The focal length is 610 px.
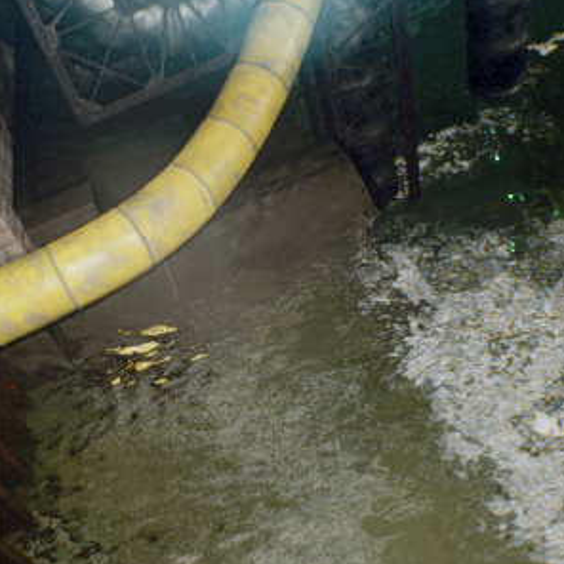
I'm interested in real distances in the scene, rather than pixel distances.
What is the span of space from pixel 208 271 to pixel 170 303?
0.35 metres

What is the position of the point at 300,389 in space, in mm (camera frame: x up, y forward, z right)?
(-675, 3724, 94)

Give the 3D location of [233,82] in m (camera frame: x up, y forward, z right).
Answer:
(1.24, 4.01, -0.33)

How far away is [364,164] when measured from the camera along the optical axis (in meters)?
6.10

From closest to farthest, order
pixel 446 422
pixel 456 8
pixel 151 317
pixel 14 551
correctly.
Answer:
pixel 14 551 < pixel 446 422 < pixel 151 317 < pixel 456 8

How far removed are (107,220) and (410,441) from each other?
2135 millimetres

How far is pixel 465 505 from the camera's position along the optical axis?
3171 mm

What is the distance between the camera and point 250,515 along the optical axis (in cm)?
310

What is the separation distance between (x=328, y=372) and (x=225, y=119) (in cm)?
169

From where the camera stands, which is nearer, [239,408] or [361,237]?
[239,408]

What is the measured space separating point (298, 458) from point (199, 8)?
3.42m

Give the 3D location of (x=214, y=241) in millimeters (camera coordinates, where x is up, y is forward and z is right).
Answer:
(266, 4269, -492)

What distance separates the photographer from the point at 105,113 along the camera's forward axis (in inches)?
191

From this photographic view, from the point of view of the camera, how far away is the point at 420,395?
12.4 ft

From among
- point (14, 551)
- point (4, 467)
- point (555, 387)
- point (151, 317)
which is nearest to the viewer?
point (14, 551)

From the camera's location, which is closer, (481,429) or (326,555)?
(326,555)

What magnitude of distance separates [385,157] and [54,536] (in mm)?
4520

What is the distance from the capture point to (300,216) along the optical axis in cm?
431

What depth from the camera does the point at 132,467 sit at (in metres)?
3.48

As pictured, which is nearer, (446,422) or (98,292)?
(98,292)

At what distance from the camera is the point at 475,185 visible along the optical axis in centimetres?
836

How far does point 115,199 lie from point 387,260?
2.31m

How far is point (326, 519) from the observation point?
3086mm
